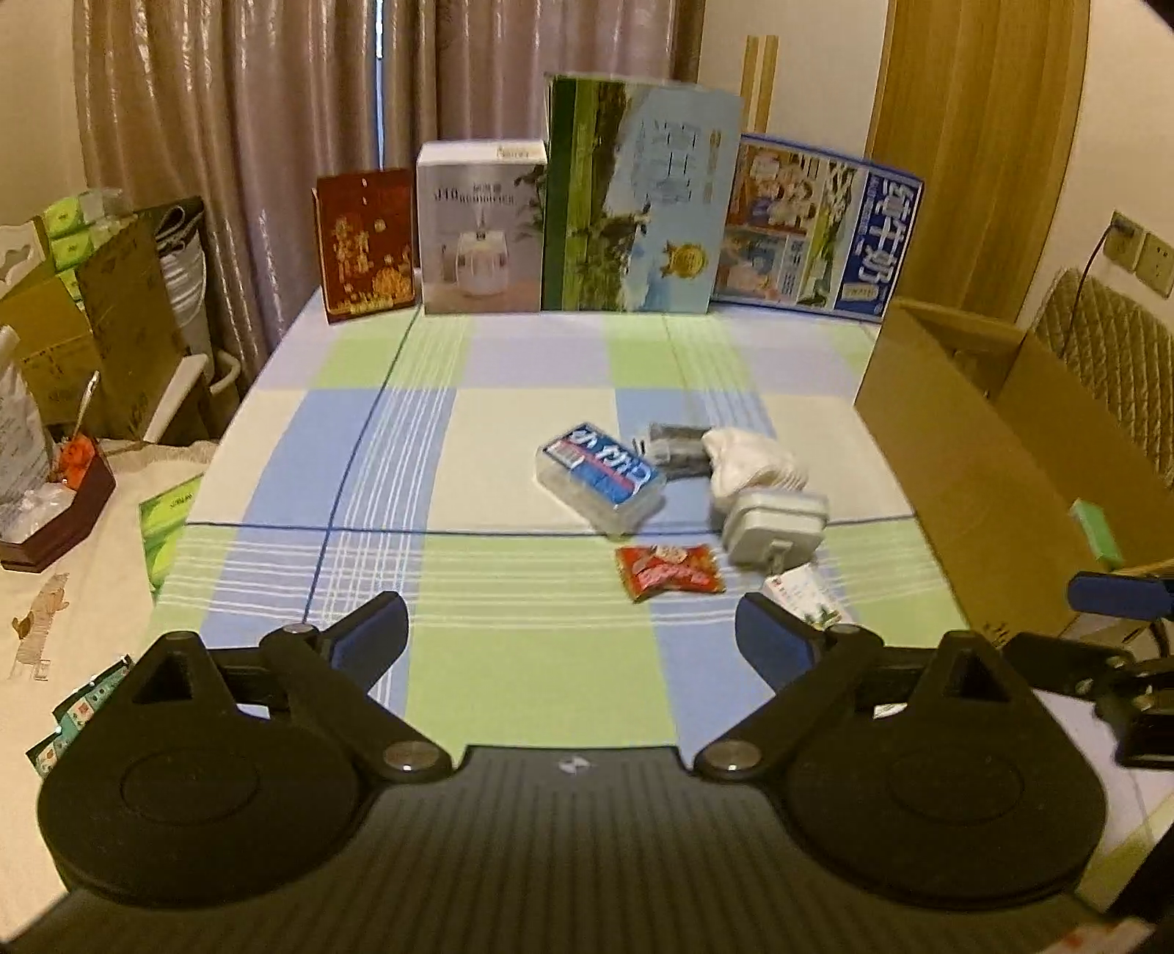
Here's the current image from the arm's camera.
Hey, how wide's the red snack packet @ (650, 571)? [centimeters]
Around 3.0 cm.
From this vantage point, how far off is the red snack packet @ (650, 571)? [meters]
Around 0.345 m.
